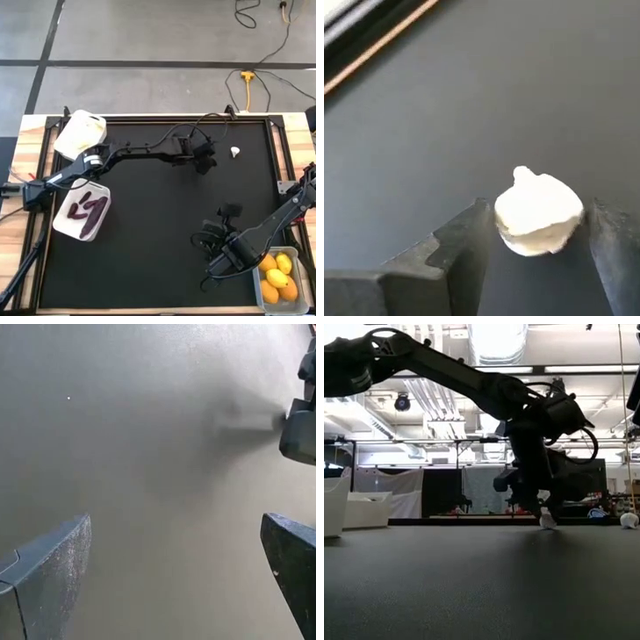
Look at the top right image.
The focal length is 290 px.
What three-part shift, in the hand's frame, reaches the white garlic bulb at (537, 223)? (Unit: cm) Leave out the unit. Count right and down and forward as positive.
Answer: -0.2, 0.1, -0.8
